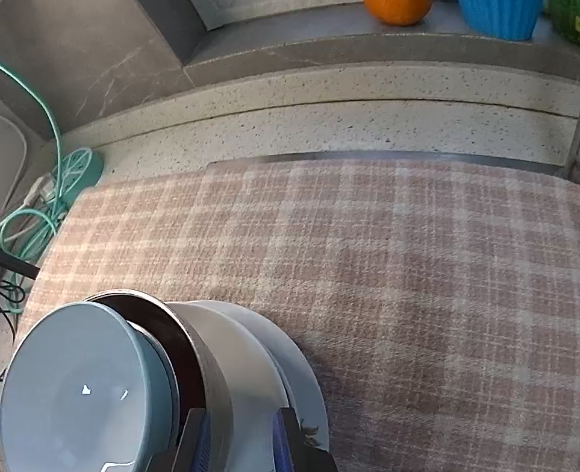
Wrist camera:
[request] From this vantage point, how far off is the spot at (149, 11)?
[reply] From where the picture was taken, the spot at (149, 11) is about 383 millimetres away.
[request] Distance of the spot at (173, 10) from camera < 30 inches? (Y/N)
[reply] Y
